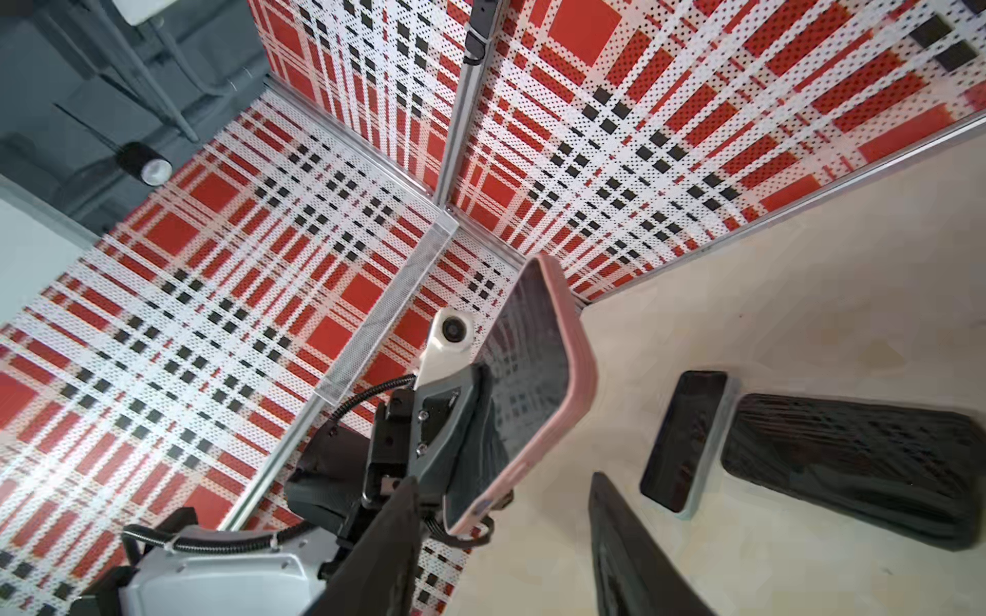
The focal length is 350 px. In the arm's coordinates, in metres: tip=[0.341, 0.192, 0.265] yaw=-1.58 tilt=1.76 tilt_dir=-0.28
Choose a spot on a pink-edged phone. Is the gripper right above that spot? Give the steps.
Pink-edged phone: pixel (532, 383)
Going straight down, the gripper lands: below the picture
Error right in the picture ≈ 0.020 m
Error up in the picture ≈ 0.044 m
Picture right, in the arm's axes = (cos(yaw), sin(yaw)) = (cos(-1.58), sin(-1.58)) = (-0.009, -1.000)
Picture up, in the arm's axes = (-sin(yaw), cos(yaw)) = (1.000, -0.009)
Move = error right × picture right + error up × picture up = 0.020 × (-0.009, -1.000) + 0.044 × (1.000, -0.009) = (0.044, -0.020) m
New position = tip + move = (0.341, 0.192) + (0.044, -0.020) = (0.385, 0.172) m
Length of the move = √(0.044² + (-0.020)²) = 0.048 m
Lined up (within 0.02 m)? 0.048 ≥ 0.02, so no
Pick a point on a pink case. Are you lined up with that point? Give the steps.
Pink case: pixel (579, 373)
Going straight down, the gripper lands: below the picture
Error right in the picture ≈ 0.037 m
Error up in the picture ≈ 0.023 m
Picture right, in the arm's axes = (cos(yaw), sin(yaw)) = (cos(-1.58), sin(-1.58)) = (-0.009, -1.000)
Picture up, in the arm's axes = (-sin(yaw), cos(yaw)) = (1.000, -0.009)
Move = error right × picture right + error up × picture up = 0.037 × (-0.009, -1.000) + 0.023 × (1.000, -0.009) = (0.023, -0.037) m
New position = tip + move = (0.341, 0.192) + (0.023, -0.037) = (0.364, 0.155) m
Length of the move = √(0.023² + (-0.037)²) = 0.044 m
Lined up (within 0.02 m)? 0.044 ≥ 0.02, so no
